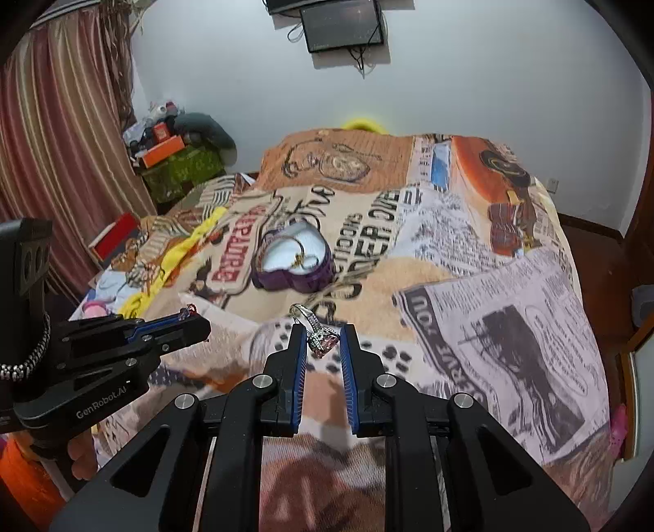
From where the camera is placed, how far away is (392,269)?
0.262 m

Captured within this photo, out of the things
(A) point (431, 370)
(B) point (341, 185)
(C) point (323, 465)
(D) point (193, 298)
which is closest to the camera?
(C) point (323, 465)

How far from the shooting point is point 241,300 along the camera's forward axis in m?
0.309

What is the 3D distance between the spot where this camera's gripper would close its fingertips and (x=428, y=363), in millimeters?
106

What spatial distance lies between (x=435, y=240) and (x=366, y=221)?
10.8 cm

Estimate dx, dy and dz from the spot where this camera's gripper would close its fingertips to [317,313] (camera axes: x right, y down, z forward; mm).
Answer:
(-2, 4, 107)

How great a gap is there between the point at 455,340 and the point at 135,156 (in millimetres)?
1963

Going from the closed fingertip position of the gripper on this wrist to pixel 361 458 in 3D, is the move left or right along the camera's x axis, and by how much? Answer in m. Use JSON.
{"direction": "right", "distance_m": 0.025}

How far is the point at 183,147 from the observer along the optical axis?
1.271 meters

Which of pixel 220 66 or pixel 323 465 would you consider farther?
pixel 220 66

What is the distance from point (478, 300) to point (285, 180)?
0.481 meters

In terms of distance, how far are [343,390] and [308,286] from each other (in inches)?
5.55

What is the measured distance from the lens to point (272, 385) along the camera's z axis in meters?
0.076

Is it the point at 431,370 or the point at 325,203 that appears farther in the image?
the point at 325,203

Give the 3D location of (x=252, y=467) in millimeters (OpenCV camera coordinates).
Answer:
(-16, 48, 46)

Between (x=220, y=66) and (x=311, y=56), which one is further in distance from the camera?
(x=220, y=66)

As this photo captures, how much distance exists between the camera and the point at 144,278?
67.0 cm

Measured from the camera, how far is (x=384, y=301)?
23.2 cm

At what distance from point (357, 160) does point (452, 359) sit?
55.5 centimetres

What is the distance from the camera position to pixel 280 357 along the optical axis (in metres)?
0.094

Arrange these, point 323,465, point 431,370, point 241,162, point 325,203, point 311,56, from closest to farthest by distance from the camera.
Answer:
point 323,465 < point 431,370 < point 325,203 < point 311,56 < point 241,162

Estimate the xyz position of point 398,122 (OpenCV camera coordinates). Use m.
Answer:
(0.436, -0.804, 1.151)

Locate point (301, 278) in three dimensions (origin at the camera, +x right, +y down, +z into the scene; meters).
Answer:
(-0.019, 0.009, 0.286)

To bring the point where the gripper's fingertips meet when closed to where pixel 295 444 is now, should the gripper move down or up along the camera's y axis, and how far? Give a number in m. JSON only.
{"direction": "down", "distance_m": 0.078}

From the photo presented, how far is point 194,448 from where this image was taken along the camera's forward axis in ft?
0.176

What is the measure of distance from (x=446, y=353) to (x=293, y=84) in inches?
59.57

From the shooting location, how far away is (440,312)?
221 millimetres
